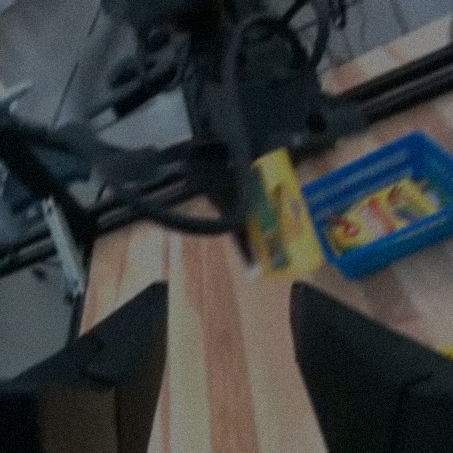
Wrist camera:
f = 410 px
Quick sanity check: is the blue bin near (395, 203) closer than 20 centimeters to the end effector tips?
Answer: No
